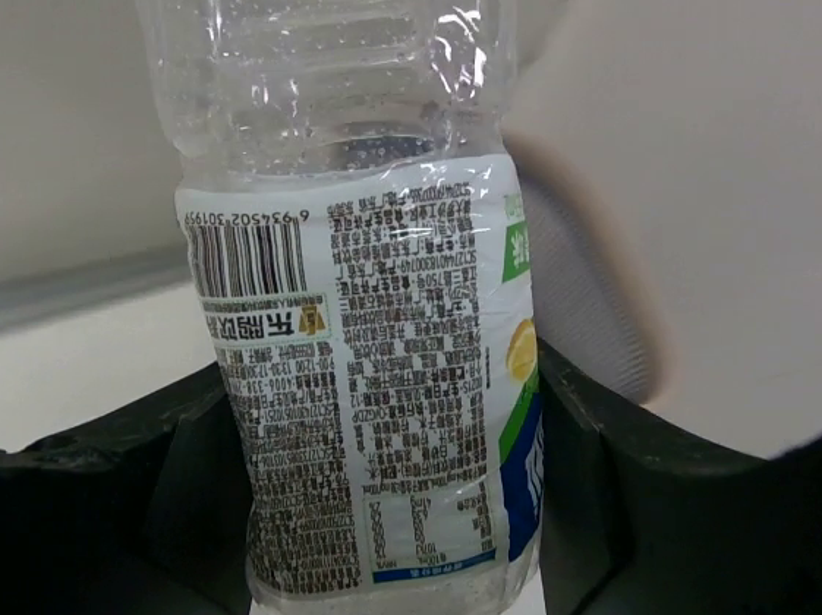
Estimate the straight-line distance from the gripper tips to the bottle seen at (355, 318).
6 cm.
